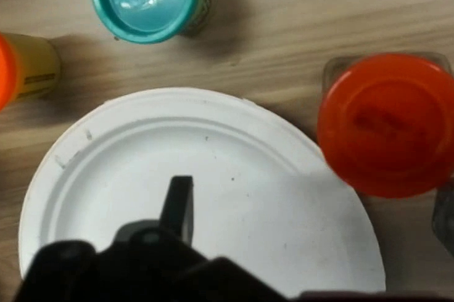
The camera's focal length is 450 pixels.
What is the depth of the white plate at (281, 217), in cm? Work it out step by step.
Real size ≈ 18.6 cm
Edge pixels: (35, 175), (360, 202)
Size in the image = √((360 - 35)² + (202 - 175)²) = 326 px
Depth = focal length · real size / size in the image = 450 · 18.6 / 326 = 25.7 cm
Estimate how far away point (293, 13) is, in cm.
23.8
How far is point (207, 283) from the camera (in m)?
0.09
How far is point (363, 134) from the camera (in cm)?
13.5
